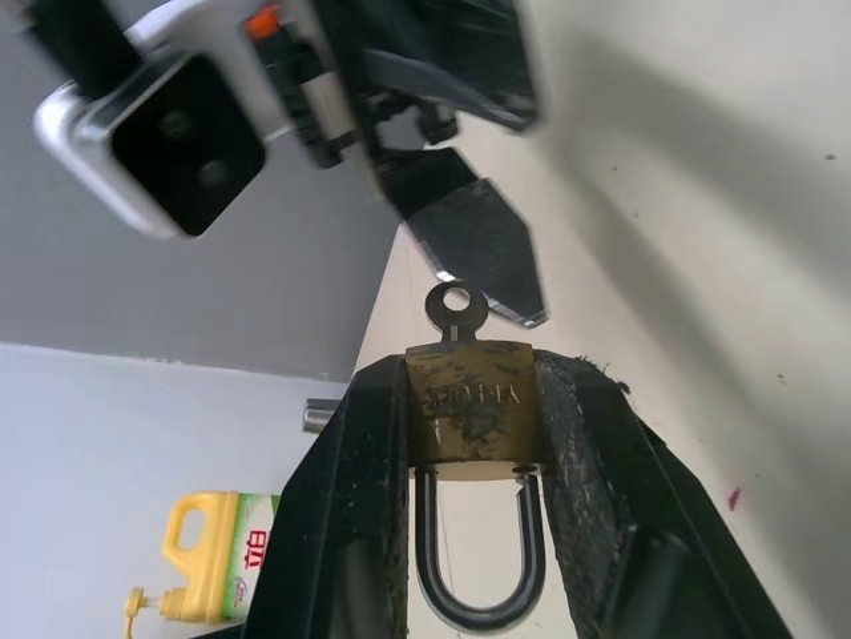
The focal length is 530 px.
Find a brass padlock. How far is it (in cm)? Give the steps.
Location: (474, 389)
Endpoints: (410, 382), (534, 379)
Apparent size = √((534 − 410)² + (382 − 379)²) = 124 px
Real size ≈ 2.1 cm
Depth = focal length × real size ÷ apparent size = 530 × 2.1 ÷ 124 = 9.0 cm
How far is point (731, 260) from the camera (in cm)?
14.3
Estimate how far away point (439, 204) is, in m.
0.15
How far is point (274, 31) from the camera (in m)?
0.13
